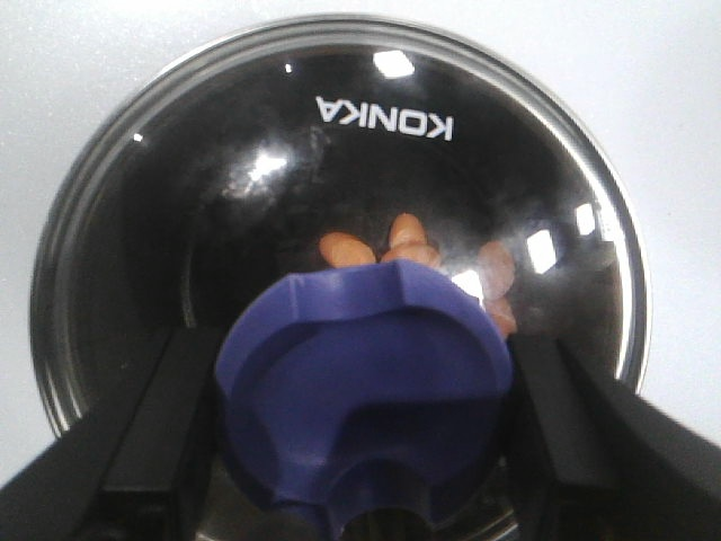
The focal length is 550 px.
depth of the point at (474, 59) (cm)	15.5
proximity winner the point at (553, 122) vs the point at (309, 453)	point at (309, 453)
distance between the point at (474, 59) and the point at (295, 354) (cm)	10.2
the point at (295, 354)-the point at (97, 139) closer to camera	point at (295, 354)
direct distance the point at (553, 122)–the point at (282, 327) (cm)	10.4
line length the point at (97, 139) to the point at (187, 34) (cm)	10.4
